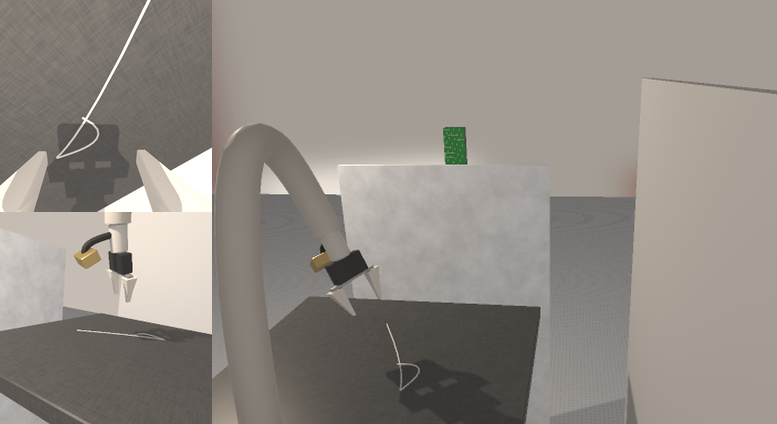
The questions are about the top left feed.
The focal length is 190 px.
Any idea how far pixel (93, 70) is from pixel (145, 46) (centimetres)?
6.4
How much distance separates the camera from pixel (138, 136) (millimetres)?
315
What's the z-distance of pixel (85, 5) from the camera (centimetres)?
16.9
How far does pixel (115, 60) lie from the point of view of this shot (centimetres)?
21.4
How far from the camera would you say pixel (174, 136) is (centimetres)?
34.4
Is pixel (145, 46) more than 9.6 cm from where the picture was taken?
yes
